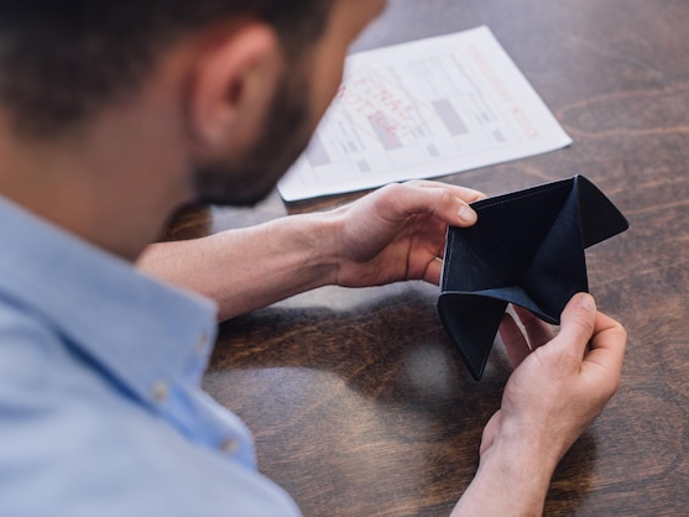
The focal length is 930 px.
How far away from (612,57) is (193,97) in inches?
38.7

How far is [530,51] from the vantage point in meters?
1.45

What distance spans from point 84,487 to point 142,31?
0.95 ft

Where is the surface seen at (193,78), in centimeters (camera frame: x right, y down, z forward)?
(-10, -12, 63)

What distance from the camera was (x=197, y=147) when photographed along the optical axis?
2.21ft

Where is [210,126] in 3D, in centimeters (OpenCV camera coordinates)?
(-9, -9, 65)

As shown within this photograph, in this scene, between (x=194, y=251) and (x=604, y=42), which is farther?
(x=604, y=42)

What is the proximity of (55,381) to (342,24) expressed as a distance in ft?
1.11

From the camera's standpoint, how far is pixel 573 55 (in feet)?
4.73

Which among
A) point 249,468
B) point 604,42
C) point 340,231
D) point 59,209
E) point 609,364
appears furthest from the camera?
point 604,42

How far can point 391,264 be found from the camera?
3.66 feet

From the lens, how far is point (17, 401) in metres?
0.58

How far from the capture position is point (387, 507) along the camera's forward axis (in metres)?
0.90

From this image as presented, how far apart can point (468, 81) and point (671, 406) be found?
1.99 ft

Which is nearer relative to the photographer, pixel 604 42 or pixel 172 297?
pixel 172 297

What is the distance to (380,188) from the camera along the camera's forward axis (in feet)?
3.73

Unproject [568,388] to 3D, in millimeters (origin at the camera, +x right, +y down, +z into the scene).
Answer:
(225, 131, 932)

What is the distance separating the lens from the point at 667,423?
3.17ft

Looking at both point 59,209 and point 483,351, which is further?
point 483,351

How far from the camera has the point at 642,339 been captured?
1.05 meters

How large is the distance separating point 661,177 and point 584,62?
0.91 feet

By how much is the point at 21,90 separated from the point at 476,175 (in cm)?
76

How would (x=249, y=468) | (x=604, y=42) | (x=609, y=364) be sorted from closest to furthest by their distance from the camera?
(x=249, y=468)
(x=609, y=364)
(x=604, y=42)
